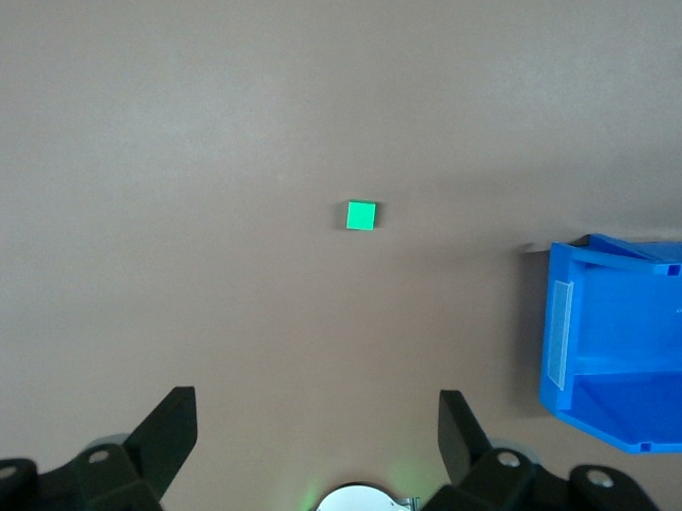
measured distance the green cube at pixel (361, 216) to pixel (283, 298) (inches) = 6.3
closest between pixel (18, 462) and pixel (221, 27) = pixel (18, 462)
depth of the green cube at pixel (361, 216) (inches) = 21.1
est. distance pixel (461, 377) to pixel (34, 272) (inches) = 24.8
